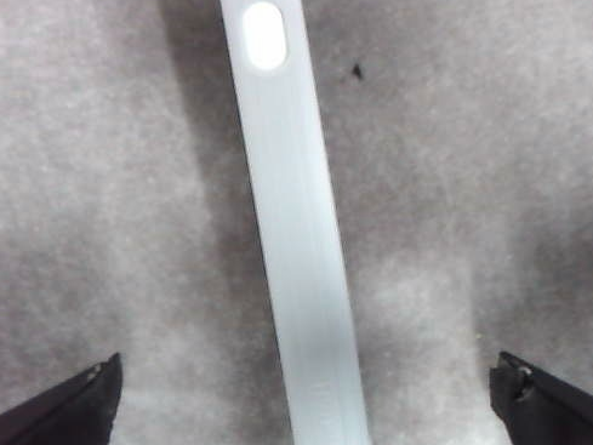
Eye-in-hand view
What's the planar correction from the current tool axis to the cup brush at x=295, y=249?
[A] left by 0 cm; up by 3 cm
[B] left by 0 cm; down by 3 cm

[A]

